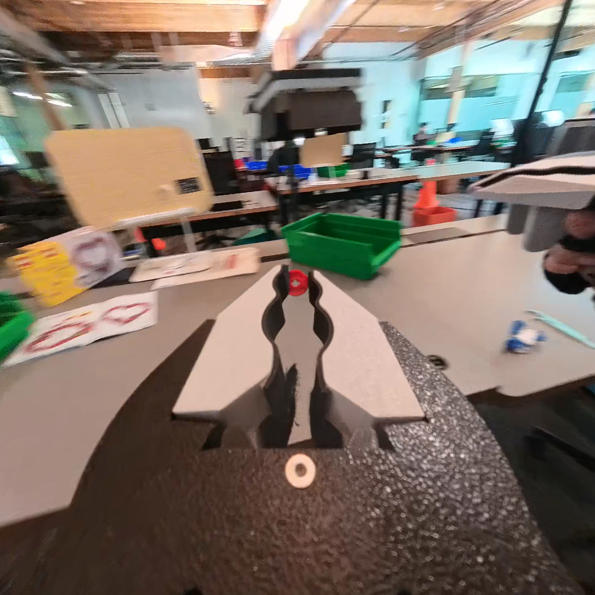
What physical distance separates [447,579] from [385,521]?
1.0cm

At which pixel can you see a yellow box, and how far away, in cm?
(55, 270), 62.7 cm

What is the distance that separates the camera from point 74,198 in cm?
61.6

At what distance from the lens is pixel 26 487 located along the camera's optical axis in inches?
11.49

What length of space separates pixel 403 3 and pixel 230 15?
3.388m

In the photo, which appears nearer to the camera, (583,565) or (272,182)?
(583,565)

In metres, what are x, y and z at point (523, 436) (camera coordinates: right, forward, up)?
(0.926, 1.023, -0.568)

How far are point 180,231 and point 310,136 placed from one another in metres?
1.529

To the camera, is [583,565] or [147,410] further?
[583,565]

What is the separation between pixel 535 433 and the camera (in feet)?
3.279

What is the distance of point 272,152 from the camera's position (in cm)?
346.4

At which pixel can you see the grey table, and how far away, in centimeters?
[451,289], 64.8 centimeters

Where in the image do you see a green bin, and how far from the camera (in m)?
(341, 244), 0.628 m

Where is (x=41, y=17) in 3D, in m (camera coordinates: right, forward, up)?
(-4.357, 4.247, 4.758)

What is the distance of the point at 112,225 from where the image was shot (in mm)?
660

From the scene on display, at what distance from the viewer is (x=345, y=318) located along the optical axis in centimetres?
9.7

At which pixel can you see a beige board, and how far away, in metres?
(129, 174), 0.664 metres

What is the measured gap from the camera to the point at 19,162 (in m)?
4.629

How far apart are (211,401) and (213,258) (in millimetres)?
827

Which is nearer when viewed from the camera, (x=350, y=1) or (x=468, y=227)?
(x=468, y=227)

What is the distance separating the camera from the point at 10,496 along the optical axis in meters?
0.286
